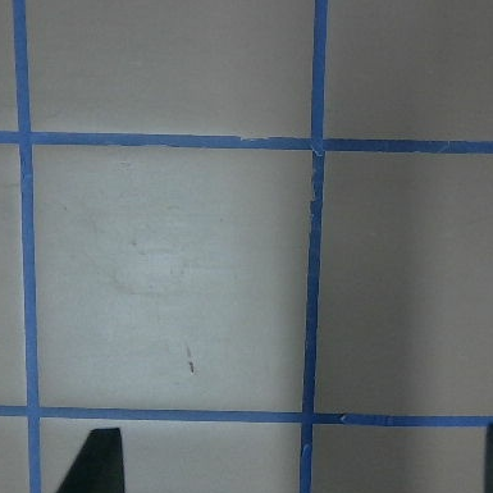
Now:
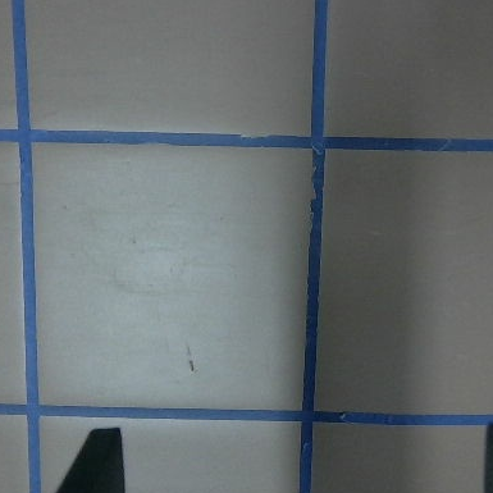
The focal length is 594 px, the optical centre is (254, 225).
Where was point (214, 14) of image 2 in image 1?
[214, 16]
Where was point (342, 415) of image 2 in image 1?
[342, 416]
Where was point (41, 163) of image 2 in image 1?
[42, 165]
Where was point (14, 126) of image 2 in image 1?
[15, 128]
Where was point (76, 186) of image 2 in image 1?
[76, 187]
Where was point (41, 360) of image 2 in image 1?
[41, 362]
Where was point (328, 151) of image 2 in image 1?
[328, 153]
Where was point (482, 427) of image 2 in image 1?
[482, 428]
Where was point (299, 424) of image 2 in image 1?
[299, 426]
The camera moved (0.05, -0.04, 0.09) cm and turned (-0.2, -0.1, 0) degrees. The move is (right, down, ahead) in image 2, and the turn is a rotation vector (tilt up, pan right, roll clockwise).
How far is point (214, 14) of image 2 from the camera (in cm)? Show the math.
Same point in image 1: (214, 16)
Lens distortion: small
Without the rotation = (214, 16) rotated by (0.2, 0.1, 0) degrees = (215, 14)
Disparity in x = 215 - 214 = 1 px, too small to triangulate
Estimated depth ≈ 47.0 cm
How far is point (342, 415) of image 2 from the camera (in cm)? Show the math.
Same point in image 1: (342, 416)
Lens distortion: small
Without the rotation = (342, 416) rotated by (0.2, 0.1, 0) degrees = (343, 414)
Disparity in x = 343 - 342 = 1 px, too small to triangulate
Estimated depth ≈ 52.2 cm
